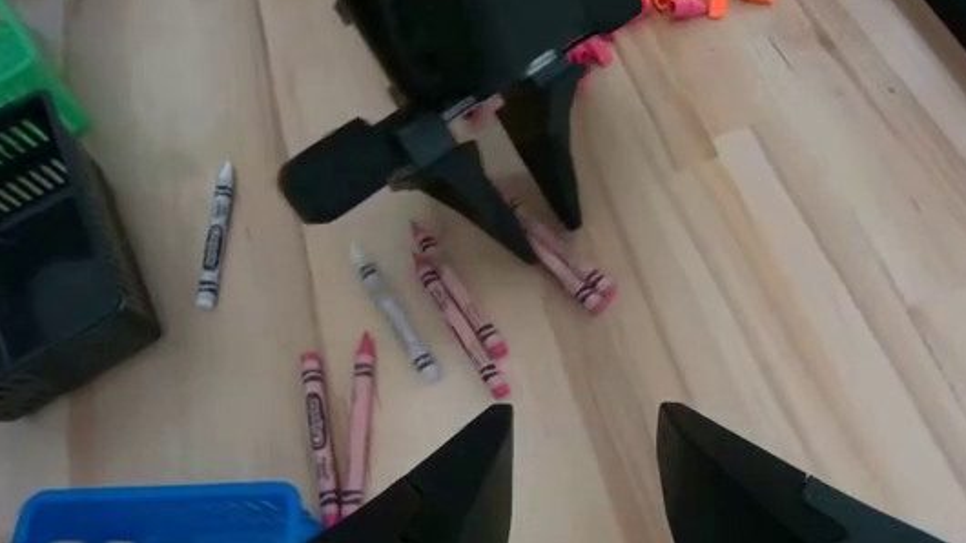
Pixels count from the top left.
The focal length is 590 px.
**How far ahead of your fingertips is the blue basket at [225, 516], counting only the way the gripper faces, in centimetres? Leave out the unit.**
10.9

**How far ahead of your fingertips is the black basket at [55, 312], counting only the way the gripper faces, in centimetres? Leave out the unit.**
21.1

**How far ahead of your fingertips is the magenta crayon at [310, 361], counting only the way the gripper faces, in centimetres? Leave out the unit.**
17.3

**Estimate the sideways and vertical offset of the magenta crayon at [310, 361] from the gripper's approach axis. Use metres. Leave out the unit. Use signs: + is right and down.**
(-0.122, 0.066)

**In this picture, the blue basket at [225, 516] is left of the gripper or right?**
left

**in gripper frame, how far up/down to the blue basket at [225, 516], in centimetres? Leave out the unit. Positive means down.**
10.9

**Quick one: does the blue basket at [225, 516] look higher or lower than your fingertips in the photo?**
lower

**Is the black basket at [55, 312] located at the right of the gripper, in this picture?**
no

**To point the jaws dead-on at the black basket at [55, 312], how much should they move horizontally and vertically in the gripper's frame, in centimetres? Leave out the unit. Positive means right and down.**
(-27.6, 5.3)

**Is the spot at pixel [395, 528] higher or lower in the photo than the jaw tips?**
lower

